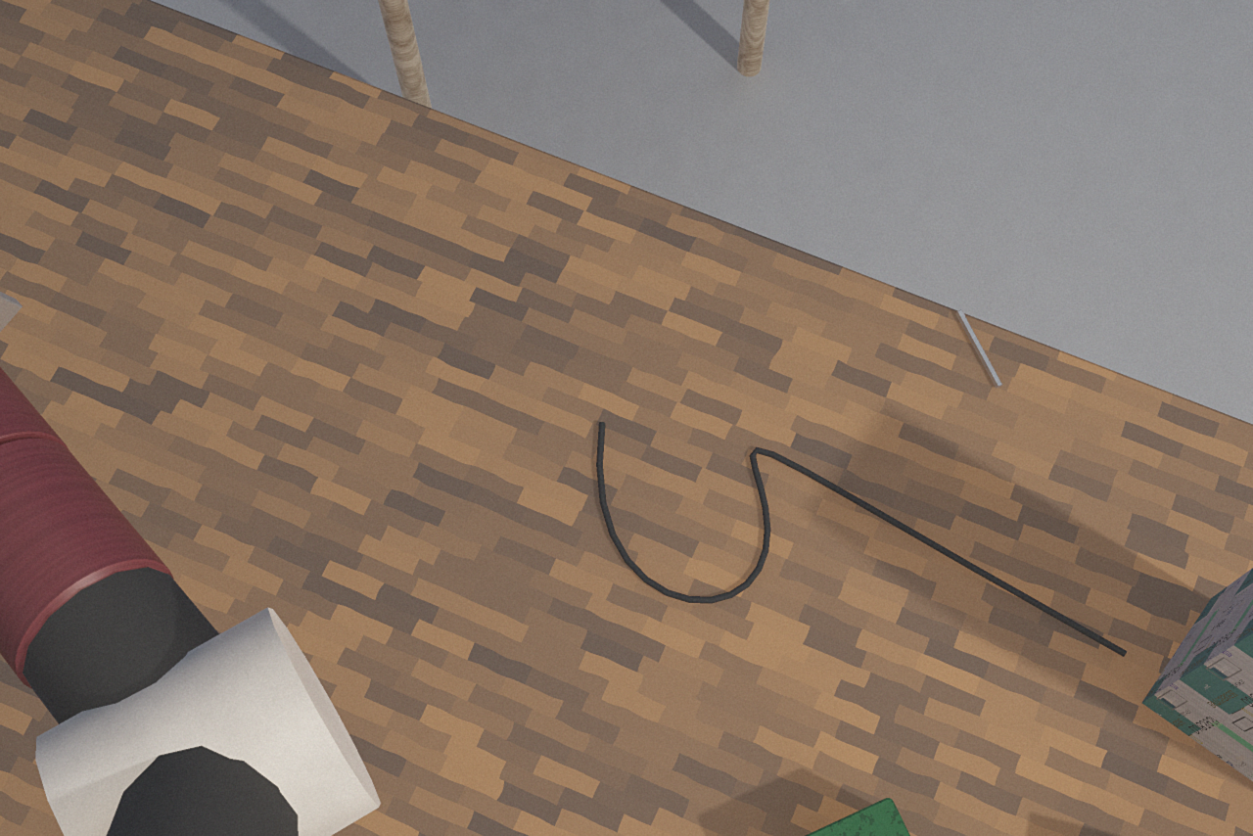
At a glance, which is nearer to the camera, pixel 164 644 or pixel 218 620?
pixel 164 644

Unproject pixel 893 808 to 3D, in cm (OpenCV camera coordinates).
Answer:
(12.8, 18.7, 77.5)

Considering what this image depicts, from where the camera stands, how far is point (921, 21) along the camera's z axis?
1.882 metres

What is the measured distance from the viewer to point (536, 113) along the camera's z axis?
72.56 inches

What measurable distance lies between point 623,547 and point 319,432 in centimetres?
17.9

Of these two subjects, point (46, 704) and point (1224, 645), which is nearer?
point (46, 704)

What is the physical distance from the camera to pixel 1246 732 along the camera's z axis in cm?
76.9

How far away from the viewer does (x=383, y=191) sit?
93.6 centimetres

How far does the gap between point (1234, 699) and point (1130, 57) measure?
1278mm

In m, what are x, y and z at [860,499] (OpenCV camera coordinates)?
(0.126, 0.044, 0.865)

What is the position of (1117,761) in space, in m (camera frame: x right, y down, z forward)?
(0.249, 0.174, 0.820)

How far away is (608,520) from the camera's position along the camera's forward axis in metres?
0.862

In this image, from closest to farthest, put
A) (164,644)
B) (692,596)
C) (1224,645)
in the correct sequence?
(164,644), (1224,645), (692,596)

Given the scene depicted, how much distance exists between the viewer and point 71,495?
57.8 centimetres

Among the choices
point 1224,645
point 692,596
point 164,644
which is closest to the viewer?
point 164,644

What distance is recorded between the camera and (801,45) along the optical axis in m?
1.872

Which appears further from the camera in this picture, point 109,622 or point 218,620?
point 218,620

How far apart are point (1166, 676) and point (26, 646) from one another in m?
0.544

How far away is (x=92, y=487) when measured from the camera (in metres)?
0.592

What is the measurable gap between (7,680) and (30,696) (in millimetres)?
16

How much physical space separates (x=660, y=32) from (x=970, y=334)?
3.514 ft

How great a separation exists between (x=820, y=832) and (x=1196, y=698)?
0.629 feet

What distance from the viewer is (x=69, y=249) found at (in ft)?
3.032
